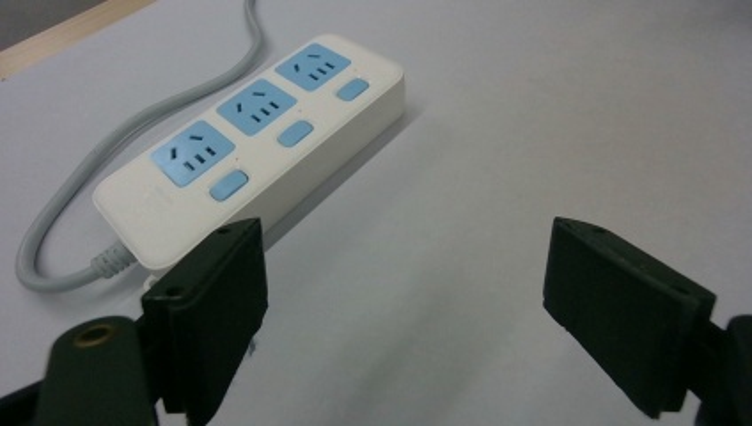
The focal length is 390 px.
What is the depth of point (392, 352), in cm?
16.5
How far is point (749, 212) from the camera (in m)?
0.192
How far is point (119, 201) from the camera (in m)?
0.181
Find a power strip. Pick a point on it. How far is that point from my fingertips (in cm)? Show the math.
Where the fingertips would meet: pixel (408, 238), depth: about 11.4 cm
Power strip: pixel (238, 165), depth: about 18.8 cm
Ahead = object depth - fingertip depth = 18.8 - 11.4 = 7.4 cm
Right of the fingertips: about -7.7 cm
Down from the fingertips: about -3.1 cm
Distance = sqrt(ahead^2 + right^2 + down^2) = sqrt(7.4^2 + (-7.7)^2 + (-3.1)^2) = 11.1 cm
